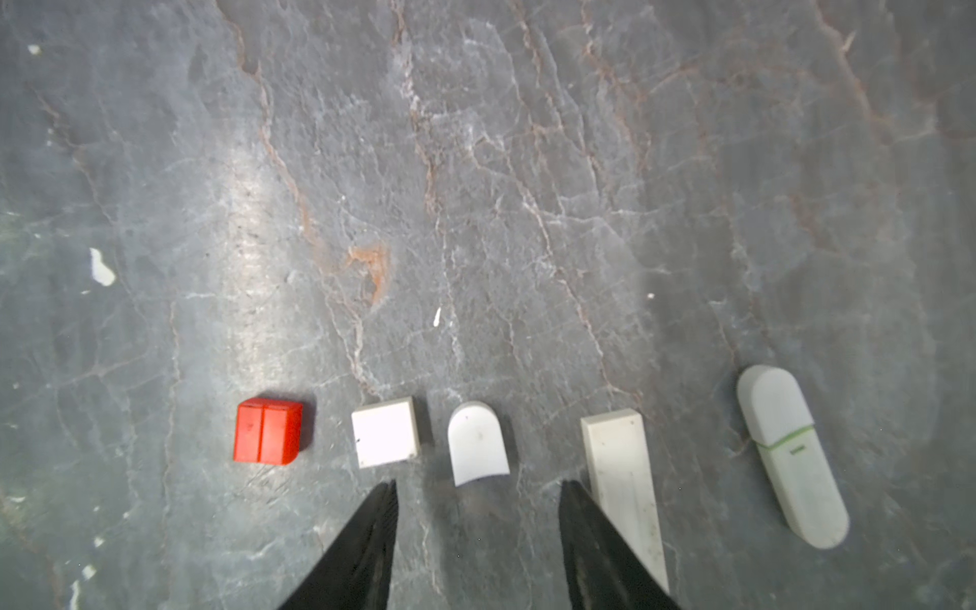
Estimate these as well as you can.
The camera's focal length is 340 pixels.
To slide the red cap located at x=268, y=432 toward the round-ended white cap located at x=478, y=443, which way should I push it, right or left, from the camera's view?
right
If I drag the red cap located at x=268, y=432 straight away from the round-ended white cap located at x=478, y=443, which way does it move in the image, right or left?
left
